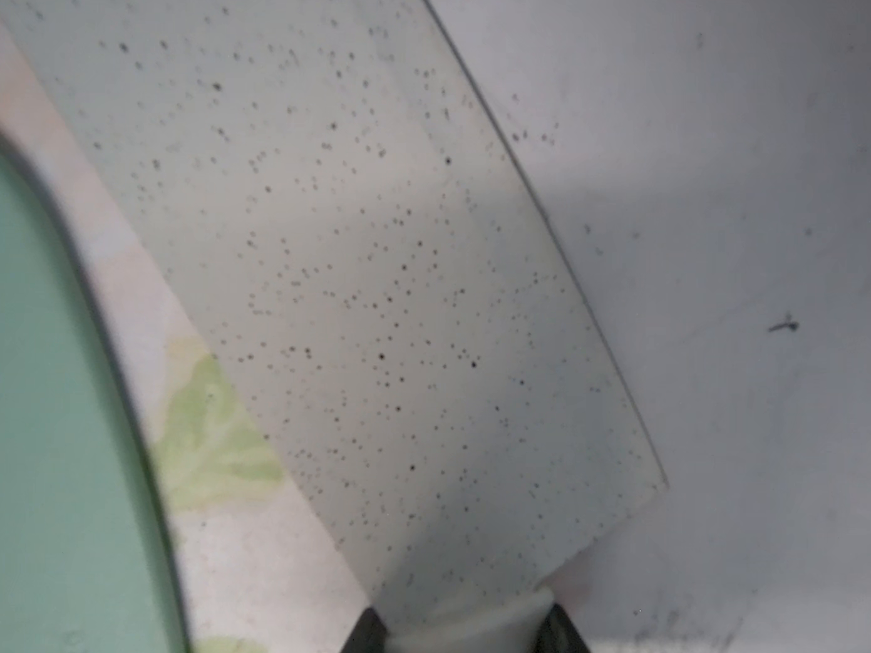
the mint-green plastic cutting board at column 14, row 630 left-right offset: 10.6 centimeters to the left
